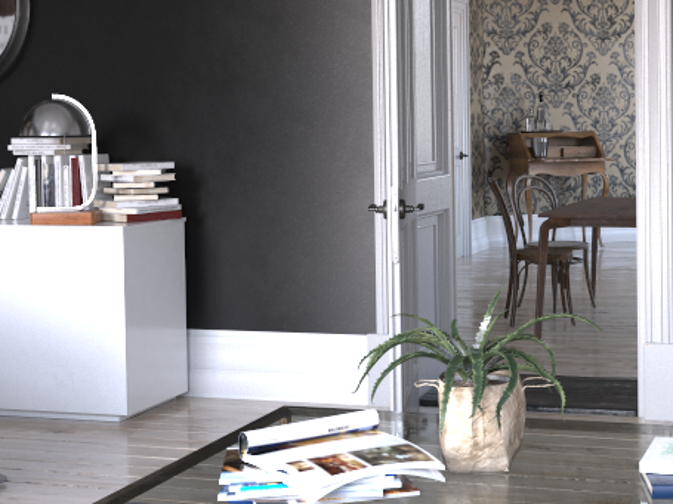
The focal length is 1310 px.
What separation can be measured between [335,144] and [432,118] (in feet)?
2.01

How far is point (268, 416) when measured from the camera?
11.5 feet

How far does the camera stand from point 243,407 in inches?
248

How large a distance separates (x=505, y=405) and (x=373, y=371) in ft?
11.1

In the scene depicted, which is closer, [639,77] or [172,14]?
[639,77]

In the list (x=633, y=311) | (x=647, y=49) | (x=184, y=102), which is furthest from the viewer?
(x=633, y=311)

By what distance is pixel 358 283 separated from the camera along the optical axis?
6231mm

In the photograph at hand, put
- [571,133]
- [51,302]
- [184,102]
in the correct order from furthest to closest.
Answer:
1. [571,133]
2. [184,102]
3. [51,302]

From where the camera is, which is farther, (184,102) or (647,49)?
(184,102)

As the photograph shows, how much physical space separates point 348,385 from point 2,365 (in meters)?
1.57

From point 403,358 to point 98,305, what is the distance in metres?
3.40

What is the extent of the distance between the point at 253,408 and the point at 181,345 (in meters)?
0.49

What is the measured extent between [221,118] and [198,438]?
1.59 m

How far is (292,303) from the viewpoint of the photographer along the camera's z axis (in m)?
6.37

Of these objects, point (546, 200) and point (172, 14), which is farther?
point (546, 200)

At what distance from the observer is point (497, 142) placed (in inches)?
534

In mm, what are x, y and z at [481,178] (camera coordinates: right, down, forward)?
(1493, -761, 13451)

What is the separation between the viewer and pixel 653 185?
566cm

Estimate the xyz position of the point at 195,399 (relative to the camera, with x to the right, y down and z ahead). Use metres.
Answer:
(-0.67, 0.71, 6.50)

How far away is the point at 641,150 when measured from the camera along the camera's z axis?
18.6 feet

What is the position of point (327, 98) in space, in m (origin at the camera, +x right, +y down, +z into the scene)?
(-0.04, -0.73, 6.20)

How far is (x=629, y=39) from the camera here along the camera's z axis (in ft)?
45.3

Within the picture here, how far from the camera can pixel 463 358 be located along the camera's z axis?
2.76 m
